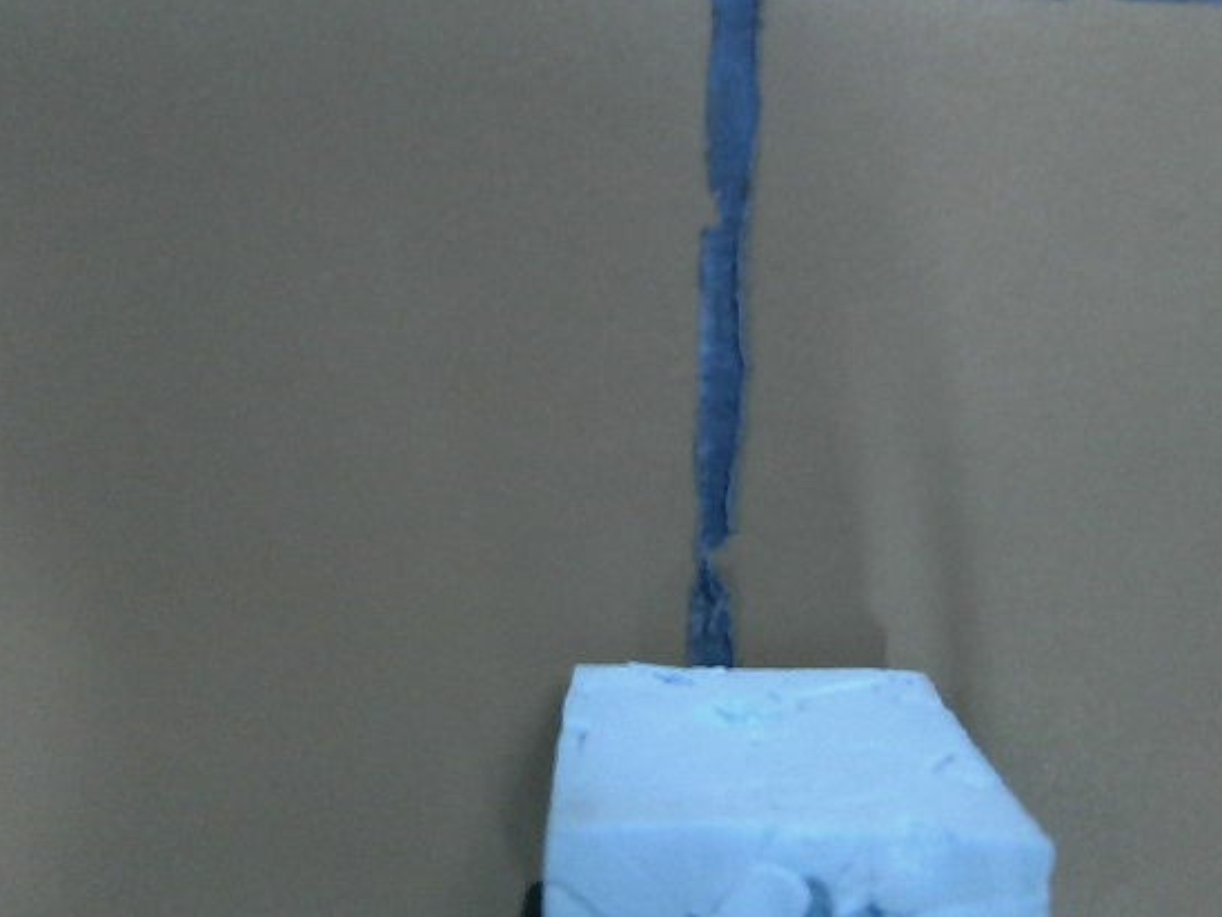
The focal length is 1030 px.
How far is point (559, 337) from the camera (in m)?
0.19
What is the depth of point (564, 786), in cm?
13.6
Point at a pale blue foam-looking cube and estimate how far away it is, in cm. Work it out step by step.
Position in the image: (717, 793)
Edge pixels: (553, 790), (1007, 790)
Size in the image = 1007 - 553 = 454 px
Actual size ≈ 6.1 cm
Depth = focal length · actual size / size in the image = 1030 · 6.1 / 454 = 13.8 cm
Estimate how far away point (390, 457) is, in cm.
19.2
